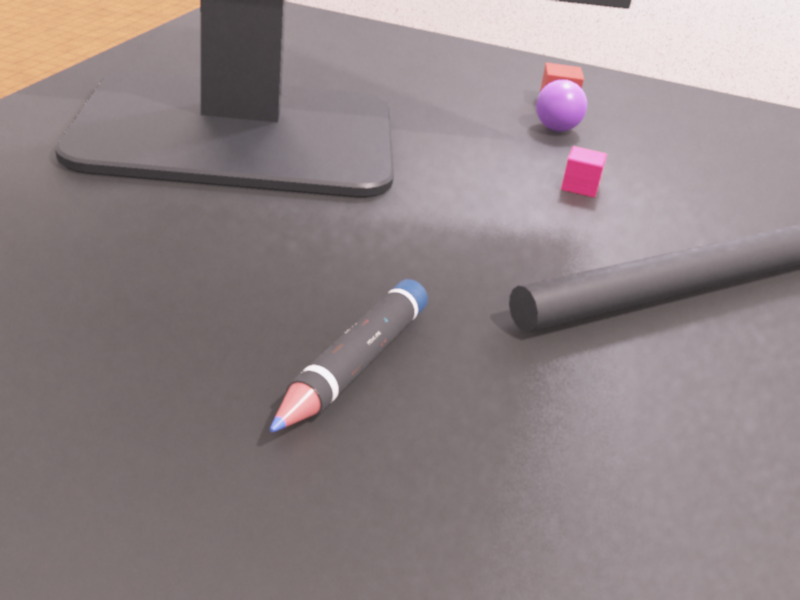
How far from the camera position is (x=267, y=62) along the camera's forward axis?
2.065 feet

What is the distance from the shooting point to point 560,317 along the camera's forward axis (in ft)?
1.556

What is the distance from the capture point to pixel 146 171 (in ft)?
1.880

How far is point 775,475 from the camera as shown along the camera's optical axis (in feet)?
1.335

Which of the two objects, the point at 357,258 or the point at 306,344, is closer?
the point at 306,344

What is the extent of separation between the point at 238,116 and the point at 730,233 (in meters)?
0.351

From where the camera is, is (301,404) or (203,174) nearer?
(301,404)

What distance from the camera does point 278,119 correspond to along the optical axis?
657 millimetres

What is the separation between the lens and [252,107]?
2.123 ft

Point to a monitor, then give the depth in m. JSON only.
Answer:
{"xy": [238, 117], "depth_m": 0.651}

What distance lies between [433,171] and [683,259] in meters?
0.196

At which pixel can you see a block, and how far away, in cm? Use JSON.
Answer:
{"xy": [583, 171], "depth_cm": 62.4}

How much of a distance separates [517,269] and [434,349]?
10.3cm

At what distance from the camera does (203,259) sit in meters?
0.505

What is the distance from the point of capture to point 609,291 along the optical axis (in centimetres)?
48.7

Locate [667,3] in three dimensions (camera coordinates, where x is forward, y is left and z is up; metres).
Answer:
(0.957, -0.282, 0.313)

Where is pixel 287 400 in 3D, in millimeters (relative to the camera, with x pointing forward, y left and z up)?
(390, 48, -43)

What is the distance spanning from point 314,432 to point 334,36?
569mm

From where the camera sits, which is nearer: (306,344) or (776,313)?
(306,344)
